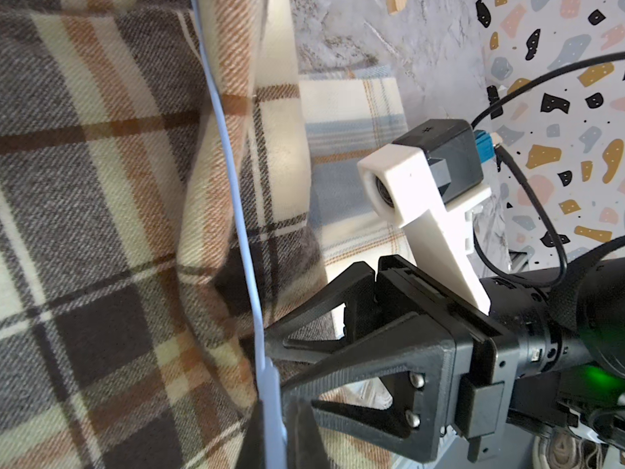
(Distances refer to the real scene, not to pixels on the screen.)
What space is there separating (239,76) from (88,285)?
13.3 centimetres

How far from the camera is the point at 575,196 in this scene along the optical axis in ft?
2.052

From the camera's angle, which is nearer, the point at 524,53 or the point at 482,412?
the point at 482,412

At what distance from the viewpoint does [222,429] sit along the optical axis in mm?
241

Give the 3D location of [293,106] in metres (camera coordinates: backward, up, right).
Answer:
(-0.241, 0.087, -0.014)

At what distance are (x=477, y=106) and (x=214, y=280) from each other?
0.542 metres

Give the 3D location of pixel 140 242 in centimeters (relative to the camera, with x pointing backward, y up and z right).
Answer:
(-19.6, -0.4, -10.5)

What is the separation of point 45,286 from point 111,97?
10.5cm

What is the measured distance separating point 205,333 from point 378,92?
29.7 cm

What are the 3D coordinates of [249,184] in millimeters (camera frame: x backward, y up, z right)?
(-222, 31, -43)

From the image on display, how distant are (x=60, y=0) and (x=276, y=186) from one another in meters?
0.161

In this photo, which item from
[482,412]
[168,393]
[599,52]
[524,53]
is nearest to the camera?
[482,412]

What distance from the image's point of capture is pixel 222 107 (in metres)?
0.157

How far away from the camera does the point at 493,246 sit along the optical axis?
623 millimetres

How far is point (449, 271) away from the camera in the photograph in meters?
0.179

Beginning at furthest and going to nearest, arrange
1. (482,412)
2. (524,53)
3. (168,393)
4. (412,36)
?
(524,53), (412,36), (168,393), (482,412)

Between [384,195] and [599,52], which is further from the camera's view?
[599,52]

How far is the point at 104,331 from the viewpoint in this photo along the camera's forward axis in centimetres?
18.4

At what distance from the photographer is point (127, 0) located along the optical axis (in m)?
0.206

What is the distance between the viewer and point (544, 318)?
200 millimetres

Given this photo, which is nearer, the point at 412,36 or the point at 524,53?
the point at 412,36

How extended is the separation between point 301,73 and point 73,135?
0.635 ft

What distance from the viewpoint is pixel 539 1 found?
22.23 inches
